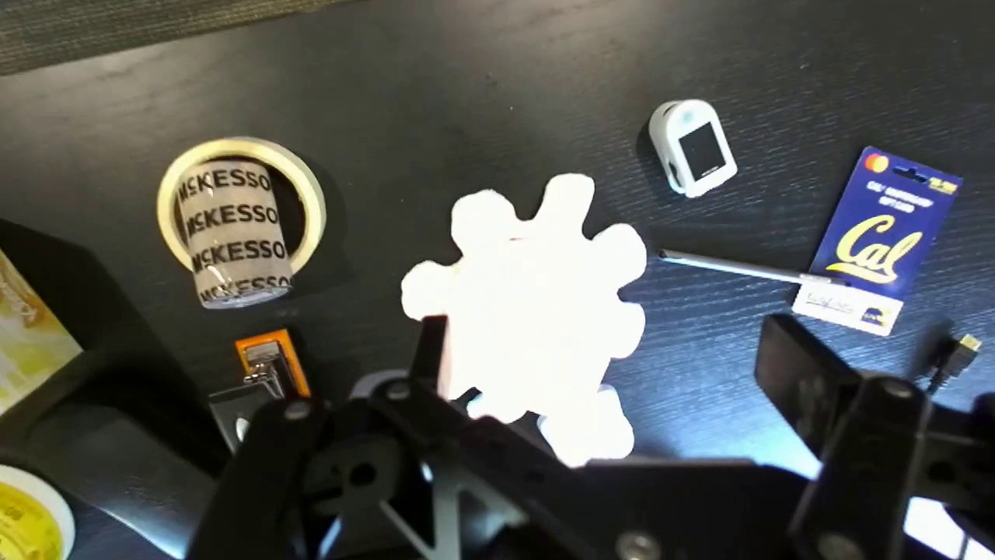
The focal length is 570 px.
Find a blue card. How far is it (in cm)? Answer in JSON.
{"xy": [882, 226], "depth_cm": 44.1}
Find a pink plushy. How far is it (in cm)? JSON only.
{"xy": [536, 311], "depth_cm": 39.9}
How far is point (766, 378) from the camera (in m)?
0.159
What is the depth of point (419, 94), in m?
0.366
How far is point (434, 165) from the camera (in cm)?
38.1
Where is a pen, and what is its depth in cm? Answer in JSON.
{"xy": [734, 267], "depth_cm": 42.8}
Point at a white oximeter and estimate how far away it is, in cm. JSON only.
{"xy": [694, 148], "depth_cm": 36.7}
